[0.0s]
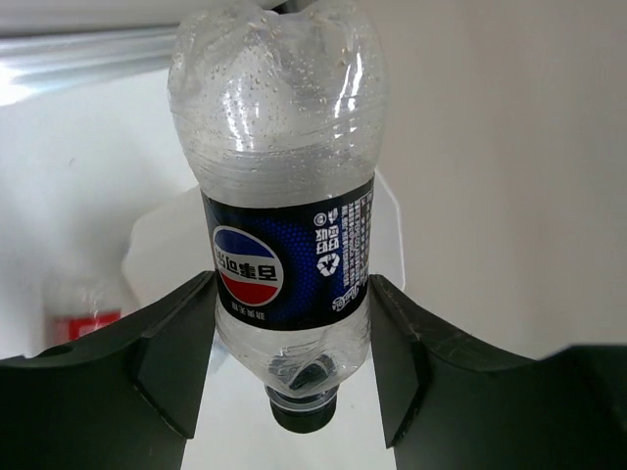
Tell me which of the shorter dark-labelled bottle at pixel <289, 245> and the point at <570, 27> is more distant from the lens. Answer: The point at <570, 27>.
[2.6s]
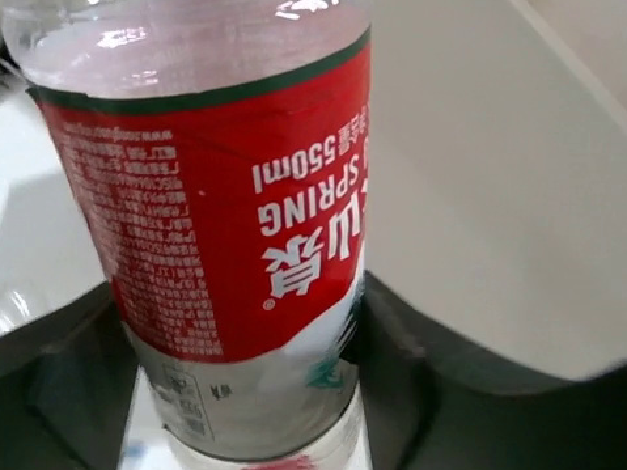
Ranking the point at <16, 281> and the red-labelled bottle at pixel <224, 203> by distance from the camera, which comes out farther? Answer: The point at <16, 281>.
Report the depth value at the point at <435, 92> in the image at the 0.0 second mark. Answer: ~59.1 cm.
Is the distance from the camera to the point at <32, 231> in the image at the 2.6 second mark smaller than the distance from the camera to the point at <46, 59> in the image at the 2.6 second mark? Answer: No.
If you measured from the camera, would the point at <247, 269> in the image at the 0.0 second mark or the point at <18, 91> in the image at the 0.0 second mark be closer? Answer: The point at <247, 269> in the image at the 0.0 second mark.
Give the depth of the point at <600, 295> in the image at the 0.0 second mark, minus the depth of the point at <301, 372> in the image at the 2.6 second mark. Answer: 47.2 cm.
